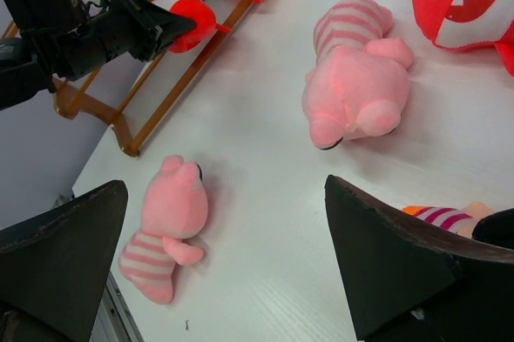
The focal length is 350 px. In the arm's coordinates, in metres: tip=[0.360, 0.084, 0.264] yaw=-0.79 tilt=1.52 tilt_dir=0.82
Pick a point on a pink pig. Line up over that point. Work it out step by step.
Pink pig: at (355, 92)
Spot straight below the gripper: (404, 289)
Offset right in the picture ≈ 0.026 m (measured in the arm's xy plane; from this camera angle, the point appears left of the landing spot)
Offset up in the picture ≈ 0.160 m
Picture right, in the arm's axes = (cos(yaw), sin(yaw)) = (cos(-0.79), sin(-0.79)) = (0.704, -0.710)
Picture up, in the arm's axes = (-sin(yaw), cos(yaw)) = (0.710, 0.704)
Move = offset right × picture right + offset up × picture up = 0.026 × (0.704, -0.710) + 0.160 × (0.710, 0.704) = (0.132, 0.094) m
Goal = tip + move = (0.360, 0.084) + (0.132, 0.094) = (0.492, 0.178) m
Length of the move = √(0.132² + 0.094²) = 0.162 m
Lined up to begin with (within 0.02 m)? 0.162 ≥ 0.02, so no
